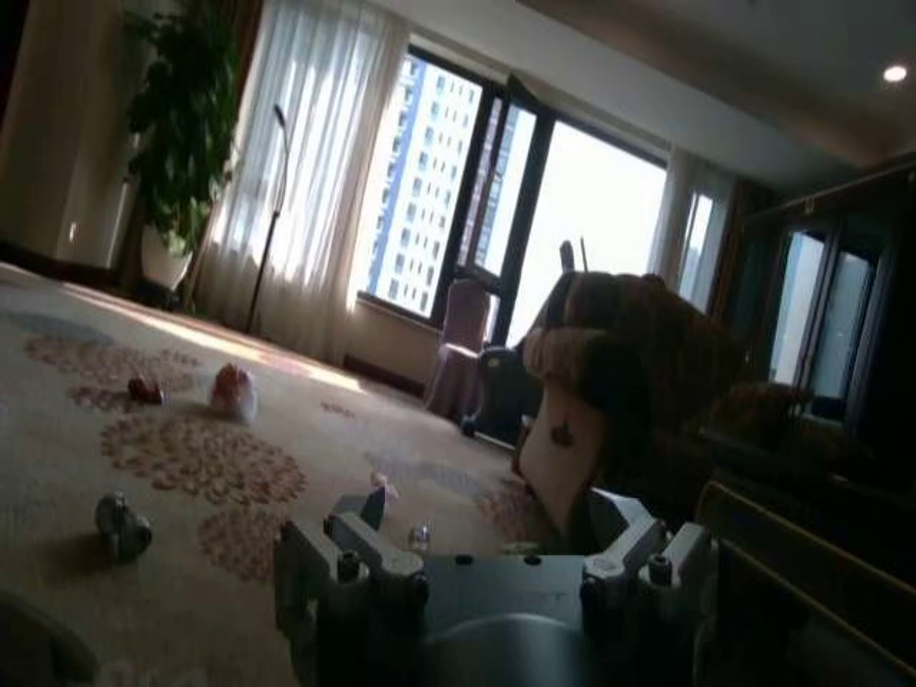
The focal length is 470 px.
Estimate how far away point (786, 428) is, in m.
1.852
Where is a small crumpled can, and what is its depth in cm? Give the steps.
Position in the image: (123, 524)
Opposite edges: (97, 503), (142, 551)
Apparent size = √((142 − 97)² + (551 − 503)²) = 66 px
Physical size ≈ 12.3 cm
Depth = focal length × physical size ÷ apparent size = 470 × 12.3 ÷ 66 = 87.6 cm
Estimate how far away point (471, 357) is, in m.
3.678
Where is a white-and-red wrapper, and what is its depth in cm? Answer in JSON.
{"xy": [231, 390], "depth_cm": 176.6}
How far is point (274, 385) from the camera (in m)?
2.521
